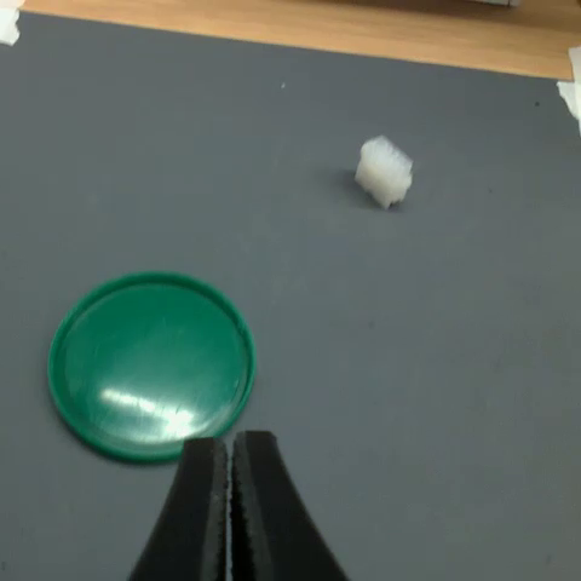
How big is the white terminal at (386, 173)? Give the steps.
Actual span ≈ 3.2 cm
Endpoints: (362, 149), (406, 193)
Span in the image = √((406 − 362)² + (193 − 149)²) = 62 px
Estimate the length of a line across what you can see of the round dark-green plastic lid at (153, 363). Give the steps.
Actual span ≈ 8.8 cm
Endpoints: (59, 413), (241, 317)
Span in the image = √((241 − 59)² + (413 − 317)²) = 206 px
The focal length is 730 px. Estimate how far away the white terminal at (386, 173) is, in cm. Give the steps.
Depth = focal length × actual span ÷ span in the image = 730 × 3.2 ÷ 62 = 37.7 cm
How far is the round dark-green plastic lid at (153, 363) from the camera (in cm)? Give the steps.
Depth = focal length × actual span ÷ span in the image = 730 × 8.8 ÷ 206 = 31.2 cm
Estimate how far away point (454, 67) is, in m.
0.431
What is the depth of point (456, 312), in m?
0.332
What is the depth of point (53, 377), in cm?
30.7
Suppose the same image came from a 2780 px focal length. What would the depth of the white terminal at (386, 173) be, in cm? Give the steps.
Depth = focal length × actual span ÷ span in the image = 2780 × 3.2 ÷ 62 = 143.5 cm
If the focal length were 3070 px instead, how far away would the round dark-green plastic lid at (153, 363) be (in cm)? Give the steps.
Depth = focal length × actual span ÷ span in the image = 3070 × 8.8 ÷ 206 = 131.1 cm
